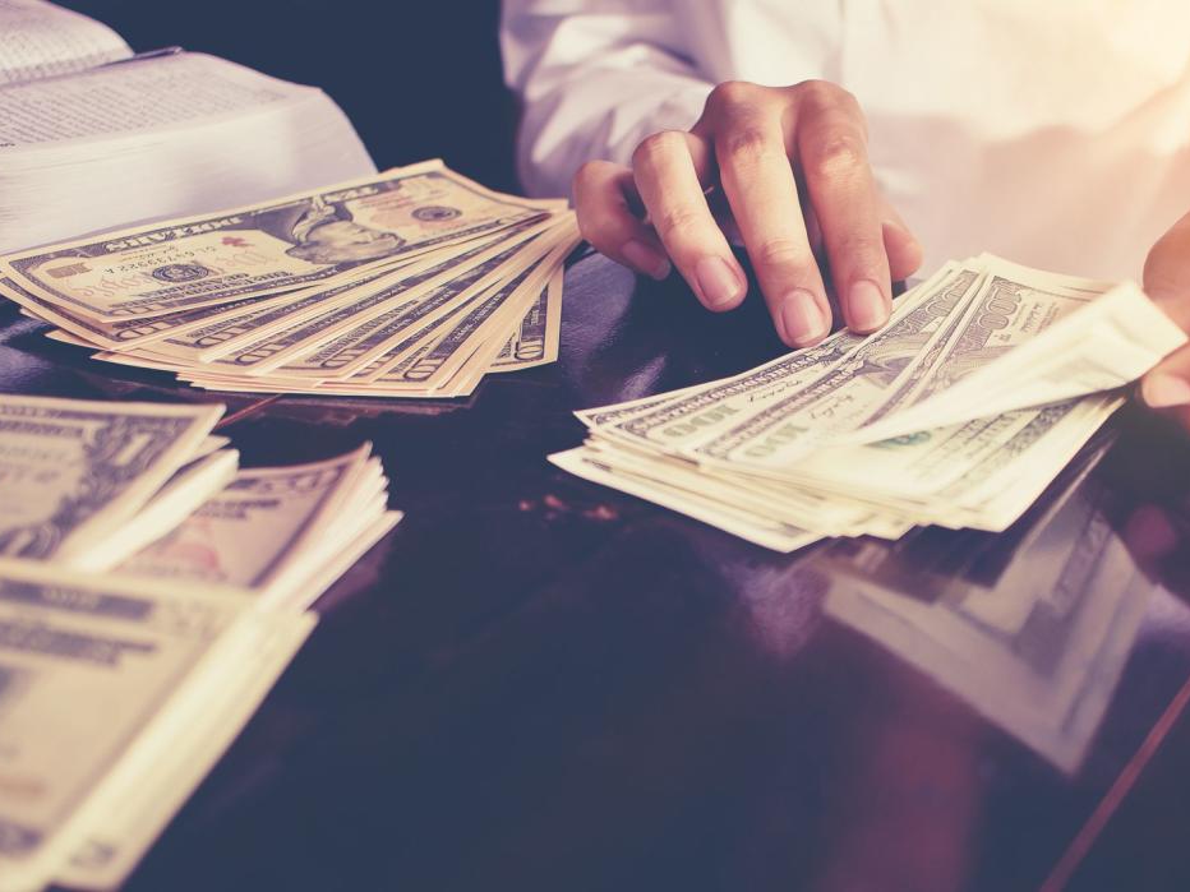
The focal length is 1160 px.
Operator: distance from camera to the bundle of banknotes seen at <891, 412>? Tell me briefly.
Robot: Maybe 324 millimeters.
Operator: how far away is the point at <825, 594> from the camera in this shot
Tell me briefly.
Robot: Somewhere near 267 millimeters.
Operator: Give the 3D distance separating the bundle of banknotes seen at <891, 412> and the point at <428, 748>. Tell me briefly.
Robot: Best guess: 162 millimeters.
Operator: Guess how far the point at <243, 765> is from the lens. Tell me briefly.
Robot: Roughly 218 millimeters.
Operator: Tell me the distance from the viewpoint to the point at <278, 711>. Tell me briefly.
Robot: It's roughly 230 millimeters from the lens.
Operator: How far off is the point at <278, 711> from the point at <243, 765>? Tell me briefly.
Robot: 14 millimeters
Operator: Is the point at <428, 748> less than 100 millimeters away from where the picture was taken?
Robot: nope
